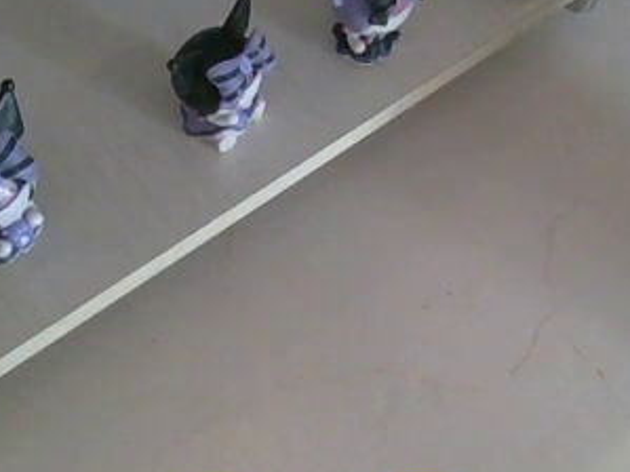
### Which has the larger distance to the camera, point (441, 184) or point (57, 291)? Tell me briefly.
Of point (441, 184) and point (57, 291), the camera is farther from point (441, 184).

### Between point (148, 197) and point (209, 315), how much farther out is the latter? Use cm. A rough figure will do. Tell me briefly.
Measured from the camera, point (209, 315) sits behind point (148, 197) by 5 cm.

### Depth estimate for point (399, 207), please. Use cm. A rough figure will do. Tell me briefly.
The estimated depth of point (399, 207) from the camera is 42 cm.

